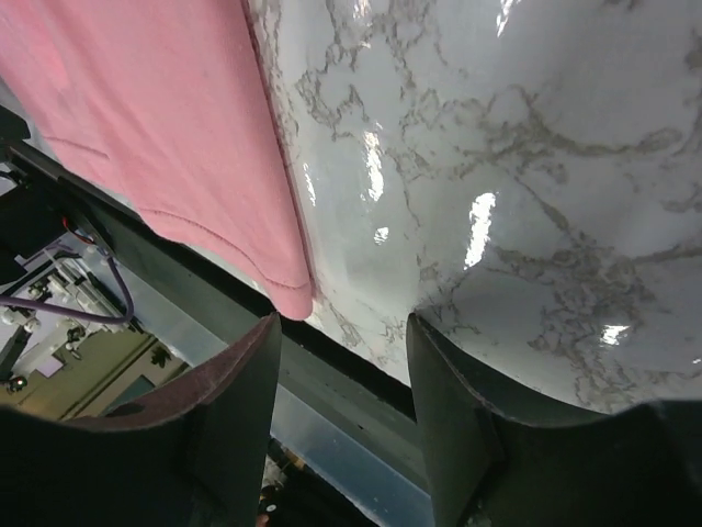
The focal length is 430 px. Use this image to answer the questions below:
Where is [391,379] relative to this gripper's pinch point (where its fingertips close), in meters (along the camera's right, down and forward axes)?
(0.023, 0.036, 0.064)

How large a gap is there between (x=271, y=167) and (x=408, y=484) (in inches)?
11.25

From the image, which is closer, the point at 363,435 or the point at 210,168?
the point at 210,168

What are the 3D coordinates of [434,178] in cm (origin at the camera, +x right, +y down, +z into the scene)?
(1.9, -1.9, 9.7)

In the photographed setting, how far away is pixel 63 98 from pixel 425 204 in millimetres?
199

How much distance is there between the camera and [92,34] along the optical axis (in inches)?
5.38

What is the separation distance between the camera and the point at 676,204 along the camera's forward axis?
0.067m

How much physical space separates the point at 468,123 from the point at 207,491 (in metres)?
0.081

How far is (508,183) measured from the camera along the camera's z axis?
8.5 cm

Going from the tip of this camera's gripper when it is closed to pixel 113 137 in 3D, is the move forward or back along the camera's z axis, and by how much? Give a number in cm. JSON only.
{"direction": "forward", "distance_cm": 3.2}

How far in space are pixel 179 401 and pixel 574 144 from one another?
0.269ft

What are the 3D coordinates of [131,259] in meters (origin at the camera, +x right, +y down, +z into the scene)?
(-0.216, -0.005, 0.422)

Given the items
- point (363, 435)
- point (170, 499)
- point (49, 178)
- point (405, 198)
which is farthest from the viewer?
point (49, 178)

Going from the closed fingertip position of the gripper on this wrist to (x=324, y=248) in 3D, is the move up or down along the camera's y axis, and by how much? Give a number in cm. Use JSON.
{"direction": "up", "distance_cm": 2.6}

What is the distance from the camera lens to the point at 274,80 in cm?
10.8

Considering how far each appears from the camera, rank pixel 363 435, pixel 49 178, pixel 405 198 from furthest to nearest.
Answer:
1. pixel 49 178
2. pixel 363 435
3. pixel 405 198

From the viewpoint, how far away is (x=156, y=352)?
7.253 metres

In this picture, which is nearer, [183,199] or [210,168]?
[210,168]

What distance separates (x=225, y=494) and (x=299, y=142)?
88mm

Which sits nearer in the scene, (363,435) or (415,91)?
(415,91)

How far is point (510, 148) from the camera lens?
7.9 centimetres

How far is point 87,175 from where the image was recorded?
25.6 centimetres

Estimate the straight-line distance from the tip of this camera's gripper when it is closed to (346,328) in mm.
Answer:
50

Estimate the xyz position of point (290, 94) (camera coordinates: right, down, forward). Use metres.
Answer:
(-0.015, -0.043, 0.109)

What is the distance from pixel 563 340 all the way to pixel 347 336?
4.41 inches

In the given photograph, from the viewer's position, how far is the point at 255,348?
10.9cm

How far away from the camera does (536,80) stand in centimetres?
6.8
